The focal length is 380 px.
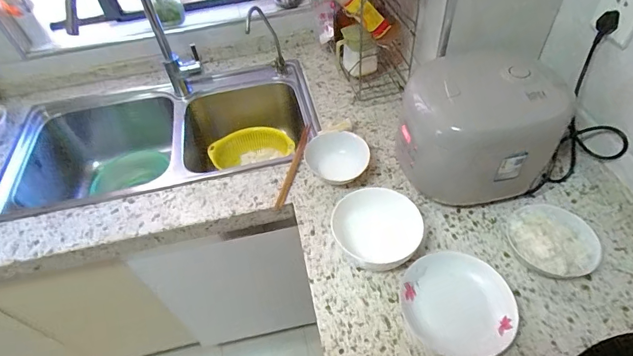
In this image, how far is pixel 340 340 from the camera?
1.923 ft

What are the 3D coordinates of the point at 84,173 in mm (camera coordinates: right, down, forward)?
(-685, -12, 1119)

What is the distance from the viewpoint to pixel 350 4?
0.761 m

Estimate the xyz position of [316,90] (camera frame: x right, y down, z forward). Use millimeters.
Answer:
(1, -231, 1006)

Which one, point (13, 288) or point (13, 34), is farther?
point (13, 34)

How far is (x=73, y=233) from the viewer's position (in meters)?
0.759

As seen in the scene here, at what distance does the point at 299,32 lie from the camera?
110.9 centimetres

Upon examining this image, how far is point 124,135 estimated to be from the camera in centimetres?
108.3

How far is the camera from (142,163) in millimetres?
1136

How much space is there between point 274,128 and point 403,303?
667 millimetres

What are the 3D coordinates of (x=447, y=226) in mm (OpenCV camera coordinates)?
(245, 90, 710)

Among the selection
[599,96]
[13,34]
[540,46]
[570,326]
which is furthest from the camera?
[13,34]

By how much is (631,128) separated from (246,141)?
880 millimetres

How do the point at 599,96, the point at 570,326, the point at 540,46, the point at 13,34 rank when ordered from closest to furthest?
the point at 570,326 → the point at 599,96 → the point at 540,46 → the point at 13,34

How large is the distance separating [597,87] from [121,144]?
3.798ft

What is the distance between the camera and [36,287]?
88.5 centimetres

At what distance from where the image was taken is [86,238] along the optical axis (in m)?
0.743

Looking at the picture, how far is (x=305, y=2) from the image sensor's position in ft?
3.611

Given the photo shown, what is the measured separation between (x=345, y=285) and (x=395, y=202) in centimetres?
16.9

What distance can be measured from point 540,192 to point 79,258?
0.908 metres

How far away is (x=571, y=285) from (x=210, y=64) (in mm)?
1001

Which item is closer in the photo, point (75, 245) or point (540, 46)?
point (75, 245)
